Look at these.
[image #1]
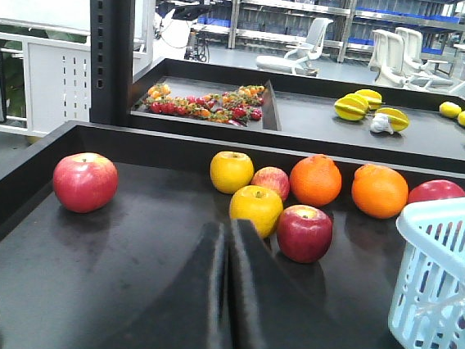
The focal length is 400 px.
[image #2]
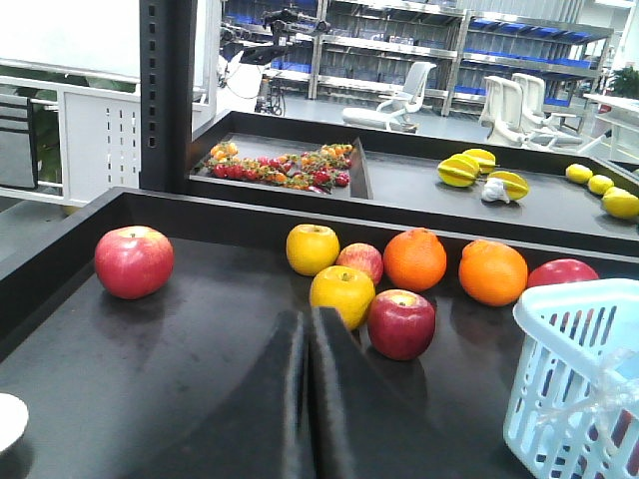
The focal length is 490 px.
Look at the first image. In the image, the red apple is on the left.
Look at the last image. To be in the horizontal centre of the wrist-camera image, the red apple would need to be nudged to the right.
